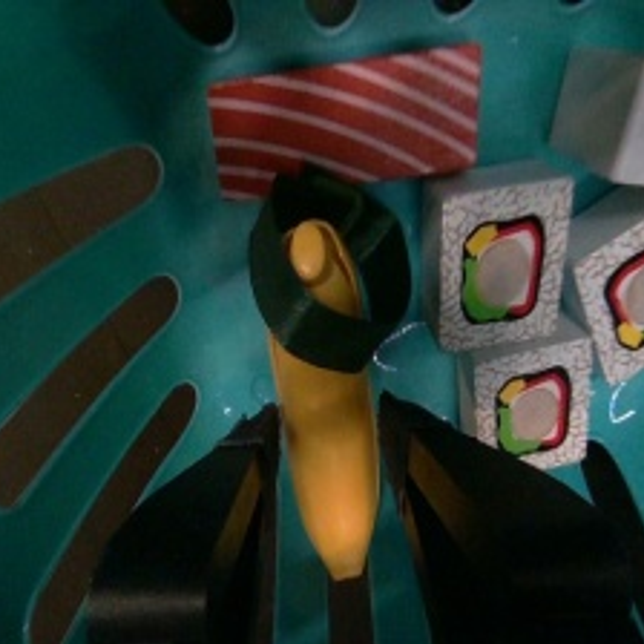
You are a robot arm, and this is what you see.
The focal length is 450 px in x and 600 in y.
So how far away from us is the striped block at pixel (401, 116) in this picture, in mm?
123
